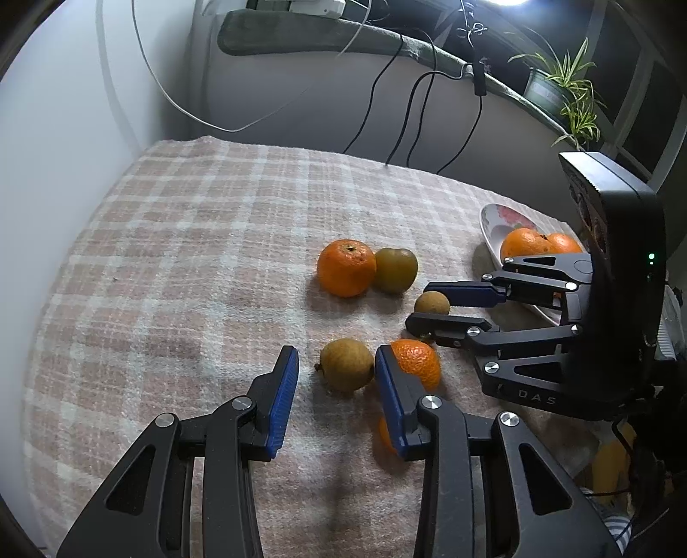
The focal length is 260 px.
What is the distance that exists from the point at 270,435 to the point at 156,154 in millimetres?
328

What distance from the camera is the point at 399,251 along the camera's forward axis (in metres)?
0.180

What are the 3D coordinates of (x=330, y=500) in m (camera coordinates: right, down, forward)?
(-0.004, 0.104, 0.096)

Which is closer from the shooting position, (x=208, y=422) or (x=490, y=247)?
(x=208, y=422)

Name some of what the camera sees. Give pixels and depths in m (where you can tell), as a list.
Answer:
- mandarin (419,363): 0.124 m
- checked cloth (206,258): 0.170 m
- potted plant (558,90)

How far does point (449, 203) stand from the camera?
11.91 inches

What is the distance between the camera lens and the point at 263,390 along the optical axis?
0.087 metres

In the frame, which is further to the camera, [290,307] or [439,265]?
[439,265]

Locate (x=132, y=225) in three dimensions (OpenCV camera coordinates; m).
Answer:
(-0.175, -0.051, 0.170)

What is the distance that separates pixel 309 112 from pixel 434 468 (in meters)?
0.479

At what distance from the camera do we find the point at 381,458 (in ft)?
0.379

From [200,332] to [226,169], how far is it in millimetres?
187

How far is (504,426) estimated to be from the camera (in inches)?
2.38

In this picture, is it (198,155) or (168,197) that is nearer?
(168,197)

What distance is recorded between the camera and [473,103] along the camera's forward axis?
363mm

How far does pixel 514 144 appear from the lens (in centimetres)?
42.3

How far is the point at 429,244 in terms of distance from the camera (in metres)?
0.238

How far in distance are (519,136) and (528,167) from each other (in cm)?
9.6
